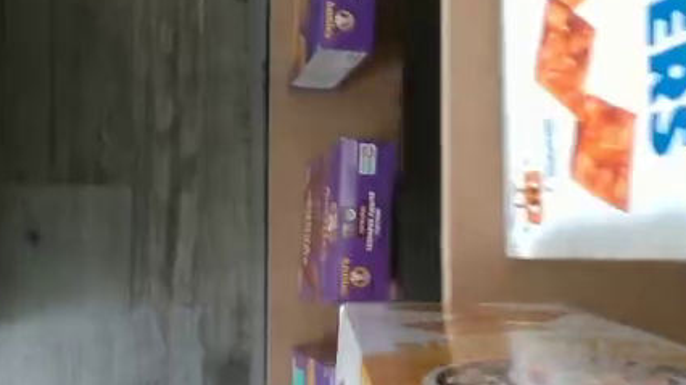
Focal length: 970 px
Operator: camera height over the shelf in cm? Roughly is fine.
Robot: 33
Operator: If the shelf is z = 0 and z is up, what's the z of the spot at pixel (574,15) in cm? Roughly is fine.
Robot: 7
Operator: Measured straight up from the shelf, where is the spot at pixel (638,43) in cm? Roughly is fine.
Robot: 11
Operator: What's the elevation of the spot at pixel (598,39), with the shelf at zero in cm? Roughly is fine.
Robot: 8
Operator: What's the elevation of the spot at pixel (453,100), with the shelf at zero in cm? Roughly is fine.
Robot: 0
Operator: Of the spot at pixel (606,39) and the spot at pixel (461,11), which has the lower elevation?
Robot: spot at pixel (461,11)
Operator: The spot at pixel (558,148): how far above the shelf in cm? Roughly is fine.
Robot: 5
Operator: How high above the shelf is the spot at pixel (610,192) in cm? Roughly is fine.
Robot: 9
